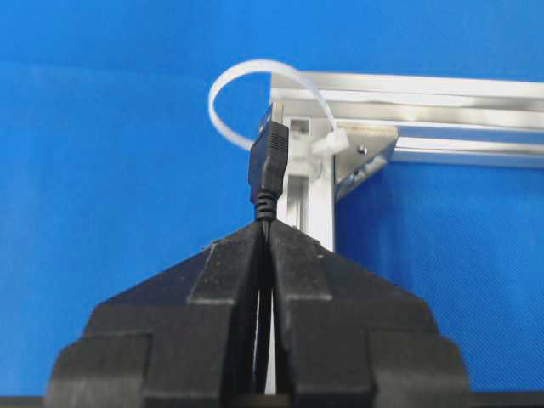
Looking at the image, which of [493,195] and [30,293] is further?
[493,195]

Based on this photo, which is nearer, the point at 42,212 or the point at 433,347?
the point at 433,347

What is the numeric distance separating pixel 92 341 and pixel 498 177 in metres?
0.23

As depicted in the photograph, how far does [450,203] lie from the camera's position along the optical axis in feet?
0.83

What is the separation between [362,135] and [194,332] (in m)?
0.18

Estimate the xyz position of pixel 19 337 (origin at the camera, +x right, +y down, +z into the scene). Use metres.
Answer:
(-0.100, 0.051, 0.222)

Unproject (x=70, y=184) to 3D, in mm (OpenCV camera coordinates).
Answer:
(-94, -13, 262)

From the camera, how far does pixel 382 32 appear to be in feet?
1.04

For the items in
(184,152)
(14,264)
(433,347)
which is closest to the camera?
(433,347)

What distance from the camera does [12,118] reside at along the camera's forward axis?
0.931 ft

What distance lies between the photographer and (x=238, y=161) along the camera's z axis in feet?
0.88

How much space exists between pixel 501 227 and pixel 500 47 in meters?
0.12

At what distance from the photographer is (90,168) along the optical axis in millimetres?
266

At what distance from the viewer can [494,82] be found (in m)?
0.25

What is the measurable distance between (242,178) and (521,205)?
129 millimetres

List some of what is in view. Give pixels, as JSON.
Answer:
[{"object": "wire", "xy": [268, 166]}]

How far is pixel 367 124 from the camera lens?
243mm

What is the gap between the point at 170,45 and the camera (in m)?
0.31
